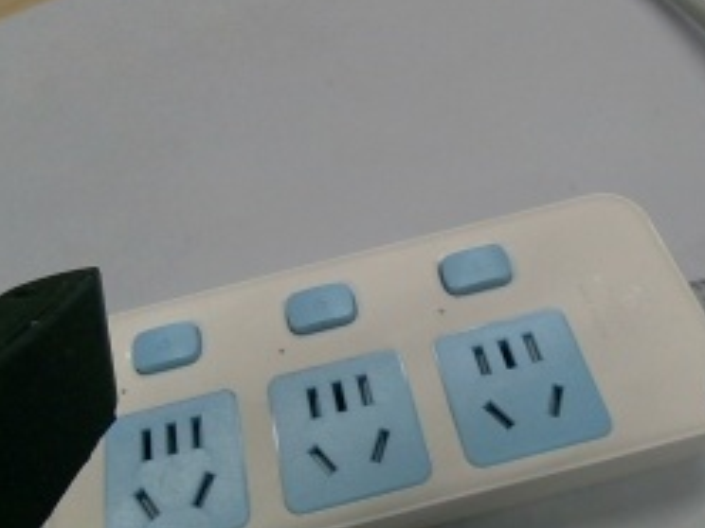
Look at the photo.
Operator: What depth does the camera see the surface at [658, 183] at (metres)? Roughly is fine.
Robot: 0.20
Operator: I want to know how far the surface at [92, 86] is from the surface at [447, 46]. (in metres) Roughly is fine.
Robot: 0.15
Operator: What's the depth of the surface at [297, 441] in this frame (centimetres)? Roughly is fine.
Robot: 14
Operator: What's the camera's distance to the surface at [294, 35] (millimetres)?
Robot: 270
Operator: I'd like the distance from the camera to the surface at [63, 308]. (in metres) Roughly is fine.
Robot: 0.08
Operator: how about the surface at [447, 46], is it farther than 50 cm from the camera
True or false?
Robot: False
